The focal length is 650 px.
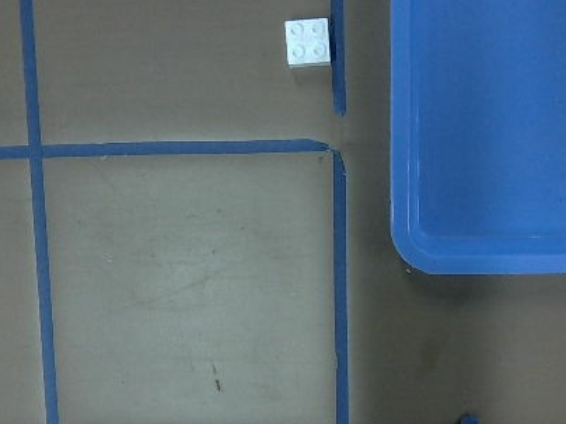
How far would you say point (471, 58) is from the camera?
1.621ft

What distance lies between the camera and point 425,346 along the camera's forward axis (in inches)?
20.51

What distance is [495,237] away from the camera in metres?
0.506

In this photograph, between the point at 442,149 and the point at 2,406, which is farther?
the point at 2,406

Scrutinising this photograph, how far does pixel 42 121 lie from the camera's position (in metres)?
0.524

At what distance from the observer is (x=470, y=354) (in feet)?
1.703

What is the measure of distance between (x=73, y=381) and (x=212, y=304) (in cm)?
13.3

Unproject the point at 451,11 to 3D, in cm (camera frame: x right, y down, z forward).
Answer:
(12.9, -15.4, 49.2)

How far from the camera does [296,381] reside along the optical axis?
0.532 metres

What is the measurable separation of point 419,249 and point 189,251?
0.183 m

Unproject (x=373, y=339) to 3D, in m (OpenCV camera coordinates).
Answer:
(0.074, 0.104, 0.524)

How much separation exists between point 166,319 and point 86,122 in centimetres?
17.0

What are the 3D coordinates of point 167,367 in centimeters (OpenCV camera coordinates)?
(-9.5, 12.8, 53.8)

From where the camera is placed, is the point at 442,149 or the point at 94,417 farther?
the point at 94,417

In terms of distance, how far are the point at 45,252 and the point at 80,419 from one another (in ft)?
0.466

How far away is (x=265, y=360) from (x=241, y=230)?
0.109 m

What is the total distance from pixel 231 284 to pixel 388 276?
0.416 feet

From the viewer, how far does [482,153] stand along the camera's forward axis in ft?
1.644

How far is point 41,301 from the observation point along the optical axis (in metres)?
0.540

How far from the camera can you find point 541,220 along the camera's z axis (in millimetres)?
503

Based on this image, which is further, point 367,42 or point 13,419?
point 13,419
